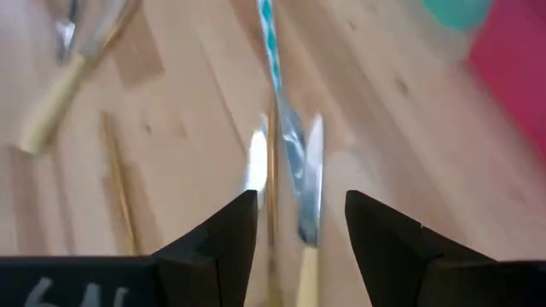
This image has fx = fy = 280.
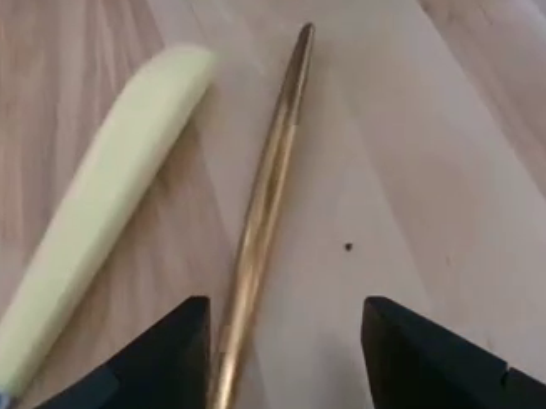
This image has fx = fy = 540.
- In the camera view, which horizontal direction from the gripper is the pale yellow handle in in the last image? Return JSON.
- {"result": "left"}
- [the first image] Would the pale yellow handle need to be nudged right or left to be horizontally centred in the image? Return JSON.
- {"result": "right"}
